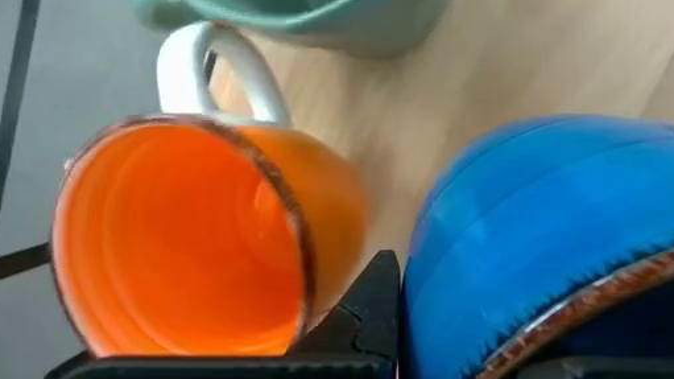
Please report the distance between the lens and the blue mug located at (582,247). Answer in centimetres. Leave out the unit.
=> 5.5
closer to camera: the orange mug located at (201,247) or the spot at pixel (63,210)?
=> spot at pixel (63,210)
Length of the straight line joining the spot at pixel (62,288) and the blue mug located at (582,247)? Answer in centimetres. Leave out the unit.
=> 14.4
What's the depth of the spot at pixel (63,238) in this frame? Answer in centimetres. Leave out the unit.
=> 13.7
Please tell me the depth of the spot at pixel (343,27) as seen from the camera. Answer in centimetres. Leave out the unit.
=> 11.9
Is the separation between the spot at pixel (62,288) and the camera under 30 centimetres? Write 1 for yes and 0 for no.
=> 1
